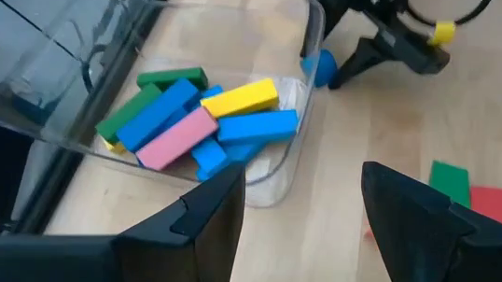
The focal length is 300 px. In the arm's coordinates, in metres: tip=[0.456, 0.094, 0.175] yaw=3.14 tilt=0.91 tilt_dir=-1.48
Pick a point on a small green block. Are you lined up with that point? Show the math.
Small green block: at (164, 77)
Spot straight below the gripper: (314, 257)
Offset right in the image ~ -0.148 m
Offset up in the image ~ 0.178 m
Image right, in the arm's axes = (cos(yaw), sin(yaw)) = (cos(3.14), sin(3.14)) = (-1.000, 0.002)
Image up, in the arm's axes = (-sin(yaw), cos(yaw)) = (-0.002, -1.000)
Move = offset right * image right + offset up * image up = -0.148 * (-1.000, 0.002) + 0.178 * (-0.002, -1.000) = (0.148, -0.178) m
Target = tip + move = (0.456, 0.094) + (0.148, -0.178) = (0.604, -0.084) m
Length of the move = sqrt(0.148**2 + (-0.178)**2) = 0.231 m
Lined up (within 0.02 m)? 0.231 >= 0.02, so no
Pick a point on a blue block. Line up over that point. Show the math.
Blue block: at (139, 132)
Spot straight below the gripper: (314, 257)
Offset right in the image ~ -0.161 m
Offset up in the image ~ 0.110 m
Image right, in the arm's axes = (cos(yaw), sin(yaw)) = (cos(3.14), sin(3.14)) = (-1.000, 0.002)
Image up, in the arm's axes = (-sin(yaw), cos(yaw)) = (-0.002, -1.000)
Move = offset right * image right + offset up * image up = -0.161 * (-1.000, 0.002) + 0.110 * (-0.002, -1.000) = (0.161, -0.110) m
Target = tip + move = (0.456, 0.094) + (0.161, -0.110) = (0.617, -0.016) m
Length of the move = sqrt(0.161**2 + (-0.110)**2) = 0.195 m
Already lined up (within 0.02 m)? 0.195 >= 0.02, so no
